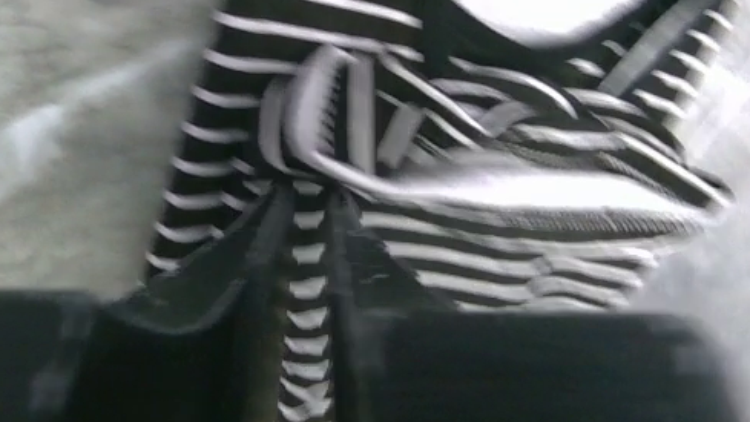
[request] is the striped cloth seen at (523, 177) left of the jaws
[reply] No.
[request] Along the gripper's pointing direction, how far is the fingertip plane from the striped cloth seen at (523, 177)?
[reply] Around 21 mm forward.
